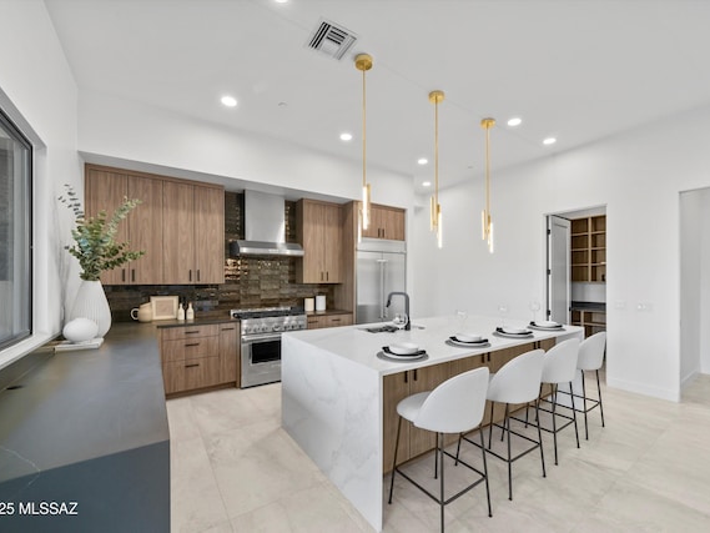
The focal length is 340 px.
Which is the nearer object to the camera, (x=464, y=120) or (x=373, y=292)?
(x=464, y=120)

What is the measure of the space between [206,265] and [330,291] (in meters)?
1.83

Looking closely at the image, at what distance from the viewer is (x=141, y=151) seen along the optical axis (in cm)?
335

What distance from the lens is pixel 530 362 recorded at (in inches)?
80.5

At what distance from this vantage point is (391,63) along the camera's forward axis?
8.52 ft

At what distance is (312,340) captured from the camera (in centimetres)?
249

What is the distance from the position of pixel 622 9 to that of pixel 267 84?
258 cm

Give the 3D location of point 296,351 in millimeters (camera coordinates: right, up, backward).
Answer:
(-434, -642, -2559)

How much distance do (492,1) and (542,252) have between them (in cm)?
339

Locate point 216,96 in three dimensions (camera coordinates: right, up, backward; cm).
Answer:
(-127, 157, -317)

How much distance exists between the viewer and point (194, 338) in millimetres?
3709

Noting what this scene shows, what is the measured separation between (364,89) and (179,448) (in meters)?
3.29

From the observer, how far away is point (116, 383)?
1.43 metres

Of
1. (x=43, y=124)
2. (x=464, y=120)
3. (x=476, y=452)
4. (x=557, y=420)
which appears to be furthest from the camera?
(x=464, y=120)

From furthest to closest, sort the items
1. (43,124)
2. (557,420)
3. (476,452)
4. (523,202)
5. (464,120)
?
1. (523,202)
2. (464,120)
3. (557,420)
4. (476,452)
5. (43,124)

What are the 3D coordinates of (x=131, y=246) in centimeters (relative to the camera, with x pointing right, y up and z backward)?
(-231, 21, -359)

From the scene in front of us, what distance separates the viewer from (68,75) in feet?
8.99

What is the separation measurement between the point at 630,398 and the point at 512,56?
143 inches

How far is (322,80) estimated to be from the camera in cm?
286

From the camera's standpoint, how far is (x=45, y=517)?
0.73 meters

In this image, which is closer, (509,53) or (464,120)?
(509,53)

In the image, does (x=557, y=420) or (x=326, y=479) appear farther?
(x=557, y=420)

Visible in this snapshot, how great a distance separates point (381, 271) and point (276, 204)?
172cm
